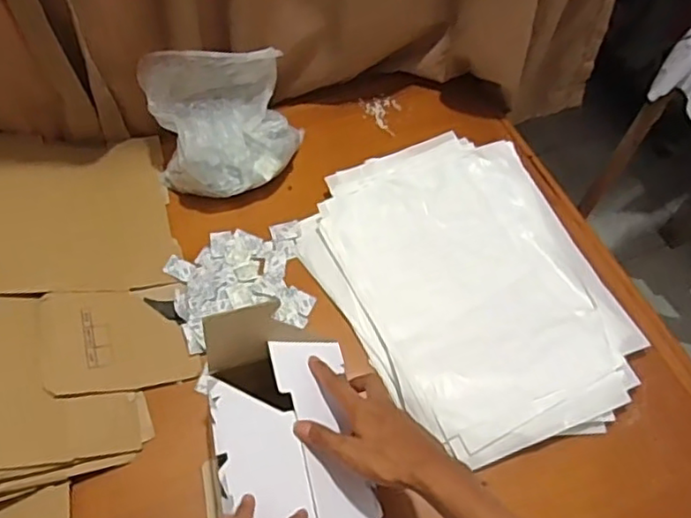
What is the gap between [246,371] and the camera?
0.638 metres

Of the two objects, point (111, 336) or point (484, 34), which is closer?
point (111, 336)

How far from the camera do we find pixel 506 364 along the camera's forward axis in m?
0.762

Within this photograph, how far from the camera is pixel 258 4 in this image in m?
0.826

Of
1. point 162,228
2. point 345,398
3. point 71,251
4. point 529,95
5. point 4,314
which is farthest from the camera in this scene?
point 529,95

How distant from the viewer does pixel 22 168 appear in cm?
83.0

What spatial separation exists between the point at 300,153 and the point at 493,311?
37.9cm

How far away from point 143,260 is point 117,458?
0.259 metres

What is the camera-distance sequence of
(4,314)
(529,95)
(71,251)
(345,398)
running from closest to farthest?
(345,398) < (4,314) < (71,251) < (529,95)

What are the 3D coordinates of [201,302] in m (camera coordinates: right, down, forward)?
(-0.186, 0.056, 0.793)

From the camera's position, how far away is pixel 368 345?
797 millimetres

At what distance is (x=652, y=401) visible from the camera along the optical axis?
2.583ft

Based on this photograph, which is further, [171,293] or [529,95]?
[529,95]

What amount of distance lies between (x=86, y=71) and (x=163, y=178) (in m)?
0.203

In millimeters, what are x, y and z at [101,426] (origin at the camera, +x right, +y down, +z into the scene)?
(-285, 195, 710)

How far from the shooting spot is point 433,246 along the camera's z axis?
842 millimetres

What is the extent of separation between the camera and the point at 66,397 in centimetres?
70.7

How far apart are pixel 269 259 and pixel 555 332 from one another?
37.1cm

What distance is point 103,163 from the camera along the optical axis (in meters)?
0.894

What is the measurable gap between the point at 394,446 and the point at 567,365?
1.032 ft

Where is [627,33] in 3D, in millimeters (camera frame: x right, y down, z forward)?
(831, -670, 1941)

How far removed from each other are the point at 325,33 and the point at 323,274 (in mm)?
357

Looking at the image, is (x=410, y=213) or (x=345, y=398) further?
(x=410, y=213)
